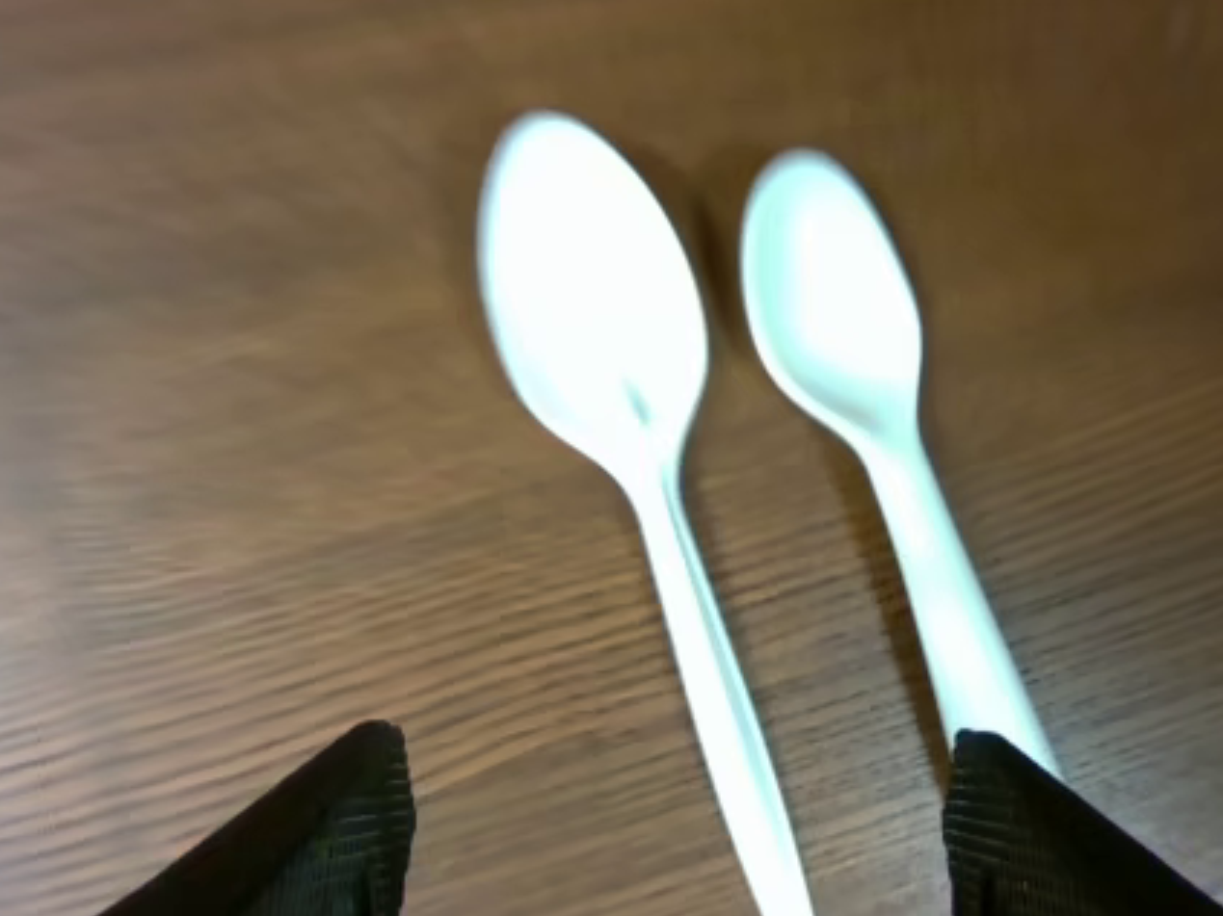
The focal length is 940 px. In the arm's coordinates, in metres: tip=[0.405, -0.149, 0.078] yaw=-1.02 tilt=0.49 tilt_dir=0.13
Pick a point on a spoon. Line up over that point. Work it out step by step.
Spoon: at (585, 273)
Spot straight below the gripper: (578, 613)
Error right in the image ~ -0.001 m
Error up in the image ~ 0.063 m
Image right, in the arm's axes = (cos(yaw), sin(yaw)) = (cos(-1.02), sin(-1.02)) = (0.523, -0.852)
Image up, in the arm's axes = (-sin(yaw), cos(yaw)) = (0.852, 0.523)
Move = error right * image right + error up * image up = -0.001 * (0.523, -0.852) + 0.063 * (0.852, 0.523) = (0.053, 0.034) m
Goal = tip + move = (0.405, -0.149) + (0.053, 0.034) = (0.458, -0.115) m
Distance to move = sqrt(0.053**2 + 0.034**2) = 0.063 m
Lined up before the move (within 0.02 m)? 0.063 >= 0.02, so no
